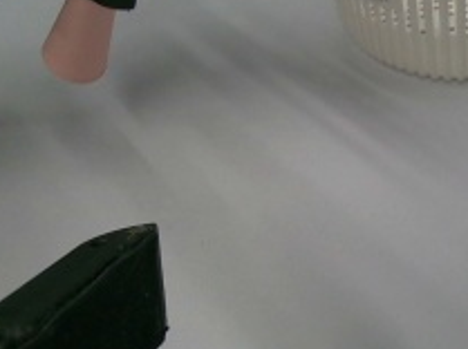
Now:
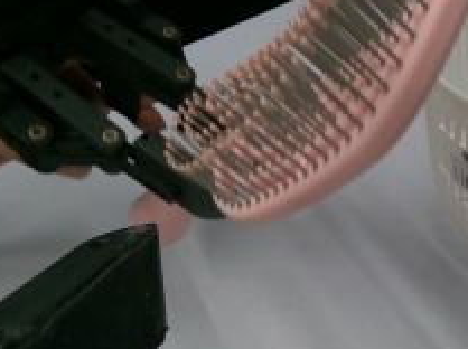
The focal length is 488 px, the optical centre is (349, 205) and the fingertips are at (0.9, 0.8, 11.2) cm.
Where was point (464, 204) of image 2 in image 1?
[361, 12]
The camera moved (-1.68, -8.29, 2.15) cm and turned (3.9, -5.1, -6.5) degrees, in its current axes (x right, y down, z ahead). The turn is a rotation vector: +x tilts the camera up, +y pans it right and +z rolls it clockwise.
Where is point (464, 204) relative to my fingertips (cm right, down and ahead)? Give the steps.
In image 1: (361, 12)
Lens distortion: small
Without the rotation = (361, 12) rotated by (-3.9, 5.1, 6.5) degrees = (423, 53)
Shift in y = 53 − 204 = -151 px
Pixels from centre = 53 − 205 = -152 px
Depth = (focal length × move down − pixels from centre × move ahead) / shift = (488 × (-8.29) − (-152) × 2.15) / (-151) = (-4045.52 − (-326.8)) / (-151) = -3718.72 / (-151) = 24.6 cm
Right of the camera = (x − centre x) × depth / focal length = (464 − 349) × 24.6 / 488 = 5.8 cm
Down from the camera = (y − centre y) × depth / focal length = (204 − 205) × 24.6 / 488 = -0.1 cm
From the fingertips = (right, down, depth) − fingertips = (5.8, -0.1, 24.6) − (0.9, 0.8, 11.2) = (4.9, -0.9, 13.4) cm
Between the fingers? no
